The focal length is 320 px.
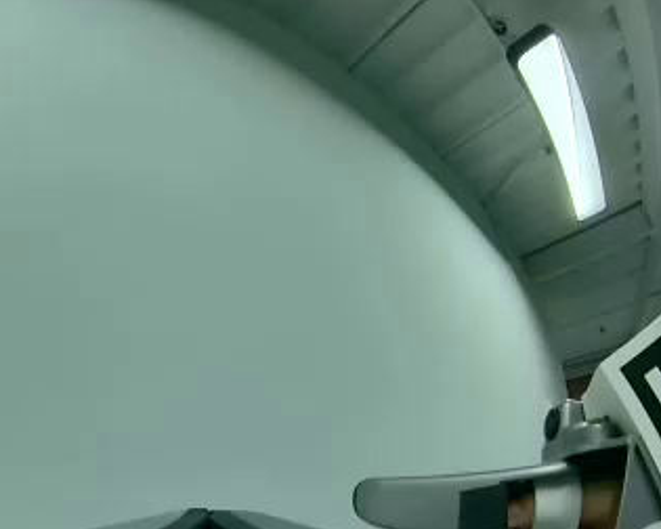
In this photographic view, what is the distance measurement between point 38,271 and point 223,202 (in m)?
0.240

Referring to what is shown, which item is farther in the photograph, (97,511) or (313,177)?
(313,177)

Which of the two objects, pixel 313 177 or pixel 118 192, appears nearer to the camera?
pixel 118 192

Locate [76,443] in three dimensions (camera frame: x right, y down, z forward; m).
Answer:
(-0.178, 0.126, 0.151)

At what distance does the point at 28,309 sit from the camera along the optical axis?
6.58 inches

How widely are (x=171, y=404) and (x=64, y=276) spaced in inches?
5.85

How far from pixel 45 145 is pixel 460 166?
1.694m

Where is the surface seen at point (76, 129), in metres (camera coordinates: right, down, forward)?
(-0.257, -0.172, 0.277)

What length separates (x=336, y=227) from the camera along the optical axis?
558mm

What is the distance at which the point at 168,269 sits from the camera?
0.942ft

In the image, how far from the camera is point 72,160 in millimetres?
257

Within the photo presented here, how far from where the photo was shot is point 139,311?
0.242m

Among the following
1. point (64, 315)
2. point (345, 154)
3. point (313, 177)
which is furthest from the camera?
point (345, 154)

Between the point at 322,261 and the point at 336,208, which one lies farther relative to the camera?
the point at 336,208

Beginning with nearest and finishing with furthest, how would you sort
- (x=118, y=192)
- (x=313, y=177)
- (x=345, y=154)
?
(x=118, y=192) < (x=313, y=177) < (x=345, y=154)

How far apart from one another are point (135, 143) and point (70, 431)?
1.072ft

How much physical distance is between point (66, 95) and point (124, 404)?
37.1 centimetres

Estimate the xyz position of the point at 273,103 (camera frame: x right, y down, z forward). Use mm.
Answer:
(-91, -315, 618)

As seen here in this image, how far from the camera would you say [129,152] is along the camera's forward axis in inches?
12.47

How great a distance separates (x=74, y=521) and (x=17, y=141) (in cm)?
36.3

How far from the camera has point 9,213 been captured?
0.610ft

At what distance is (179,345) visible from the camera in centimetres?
25.8

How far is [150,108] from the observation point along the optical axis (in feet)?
1.240
